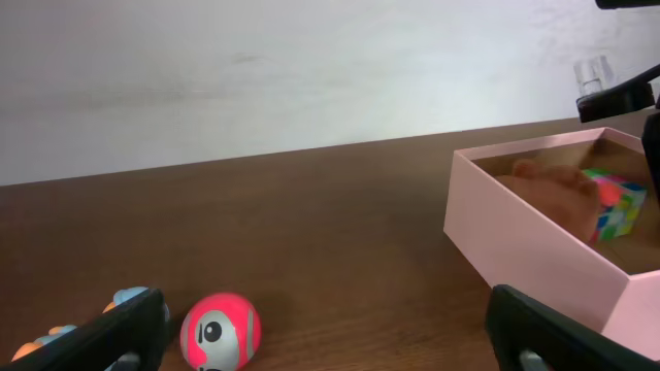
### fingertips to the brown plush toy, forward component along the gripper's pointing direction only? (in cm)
The approach-axis offset between the TCP and the brown plush toy is 20.1 cm.

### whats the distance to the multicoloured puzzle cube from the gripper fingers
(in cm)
The distance separating the multicoloured puzzle cube from the fingertips is 37.2 cm.

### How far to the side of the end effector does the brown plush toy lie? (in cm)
The arm's lateral step to align the jaws with the brown plush toy is 20.7 cm to the right.

